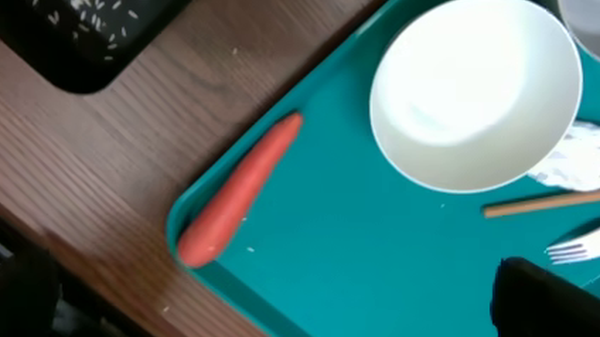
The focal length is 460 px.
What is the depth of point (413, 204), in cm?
33.8
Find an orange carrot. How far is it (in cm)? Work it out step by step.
Position in the image: (207, 237)
Endpoints: (186, 263), (302, 118)
Span in pixels = √((302 - 186)² + (263 - 118)²) = 186 px
Real span ≈ 13.1 cm
Distance from the camera = focal length · real span / span in pixels = 460 · 13.1 / 186 = 32.4 cm
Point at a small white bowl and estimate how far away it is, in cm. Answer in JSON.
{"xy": [477, 87], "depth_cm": 29.9}
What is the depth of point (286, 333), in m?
0.371
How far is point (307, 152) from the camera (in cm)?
32.4
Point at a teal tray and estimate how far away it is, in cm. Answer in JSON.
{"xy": [354, 266], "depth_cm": 35.9}
